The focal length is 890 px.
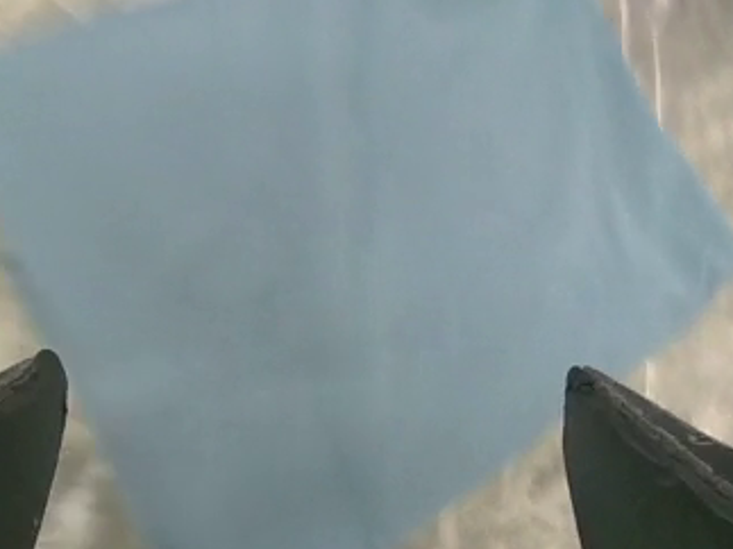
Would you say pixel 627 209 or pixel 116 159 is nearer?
pixel 116 159

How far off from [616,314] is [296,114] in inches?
7.00

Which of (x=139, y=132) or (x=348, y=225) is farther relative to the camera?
(x=348, y=225)

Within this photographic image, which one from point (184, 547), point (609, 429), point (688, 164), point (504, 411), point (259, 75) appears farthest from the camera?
point (688, 164)

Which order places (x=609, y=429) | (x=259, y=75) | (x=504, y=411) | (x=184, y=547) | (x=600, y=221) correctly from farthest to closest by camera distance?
1. (x=600, y=221)
2. (x=504, y=411)
3. (x=259, y=75)
4. (x=184, y=547)
5. (x=609, y=429)

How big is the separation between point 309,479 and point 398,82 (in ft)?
0.57

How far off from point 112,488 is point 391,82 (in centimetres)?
20.4

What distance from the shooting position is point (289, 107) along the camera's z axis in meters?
0.37

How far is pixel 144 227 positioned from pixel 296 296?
6.6 cm

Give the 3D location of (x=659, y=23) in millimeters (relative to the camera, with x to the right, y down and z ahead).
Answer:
(152, -130, 463)

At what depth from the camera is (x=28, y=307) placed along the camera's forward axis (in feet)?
1.04

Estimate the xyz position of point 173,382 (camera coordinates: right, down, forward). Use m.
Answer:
(-0.073, 0.041, 0.333)

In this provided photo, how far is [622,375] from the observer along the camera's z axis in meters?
0.42

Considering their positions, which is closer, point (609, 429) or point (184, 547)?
point (609, 429)

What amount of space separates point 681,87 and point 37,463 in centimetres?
41.0

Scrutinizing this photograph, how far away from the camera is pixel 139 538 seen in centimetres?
32.0

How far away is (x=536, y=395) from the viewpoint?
1.305ft

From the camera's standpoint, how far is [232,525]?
33.4 centimetres

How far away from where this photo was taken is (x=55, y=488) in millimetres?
311

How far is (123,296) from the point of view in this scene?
1.084 ft

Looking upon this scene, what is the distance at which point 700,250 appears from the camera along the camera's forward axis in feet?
1.48

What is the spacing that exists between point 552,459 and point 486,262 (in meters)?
0.09

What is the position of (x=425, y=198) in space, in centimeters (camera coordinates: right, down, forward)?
(2.5, -3.3, 38.6)
